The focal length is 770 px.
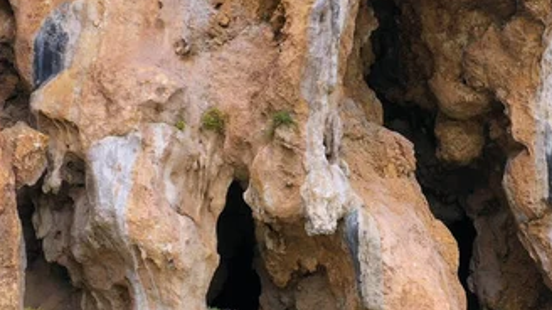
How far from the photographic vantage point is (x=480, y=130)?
14800 mm

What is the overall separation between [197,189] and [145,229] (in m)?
1.20

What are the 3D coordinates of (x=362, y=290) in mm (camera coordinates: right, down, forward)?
(1225, 1920, 10825)

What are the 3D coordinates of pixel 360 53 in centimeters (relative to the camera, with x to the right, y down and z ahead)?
(163, -194, 1476)

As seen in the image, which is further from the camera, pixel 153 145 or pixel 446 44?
pixel 446 44

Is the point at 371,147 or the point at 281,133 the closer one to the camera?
the point at 281,133

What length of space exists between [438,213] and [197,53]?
728cm

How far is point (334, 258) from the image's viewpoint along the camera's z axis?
1154cm

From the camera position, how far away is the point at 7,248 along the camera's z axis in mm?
9873

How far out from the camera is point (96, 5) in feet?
38.9

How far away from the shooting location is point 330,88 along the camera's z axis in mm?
11151

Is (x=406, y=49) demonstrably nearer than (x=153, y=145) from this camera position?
No

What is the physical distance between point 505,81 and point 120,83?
674 cm

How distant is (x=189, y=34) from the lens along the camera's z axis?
39.7 feet

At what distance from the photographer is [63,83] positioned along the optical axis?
11.5m

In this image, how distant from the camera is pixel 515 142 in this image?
13.6 metres

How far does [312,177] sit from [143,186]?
7.47 ft

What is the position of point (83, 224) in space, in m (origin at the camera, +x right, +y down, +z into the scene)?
(-2.69, 0.99, 11.21)

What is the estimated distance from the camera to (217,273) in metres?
14.2

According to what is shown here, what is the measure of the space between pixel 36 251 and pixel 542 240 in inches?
342

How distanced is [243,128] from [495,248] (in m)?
6.80
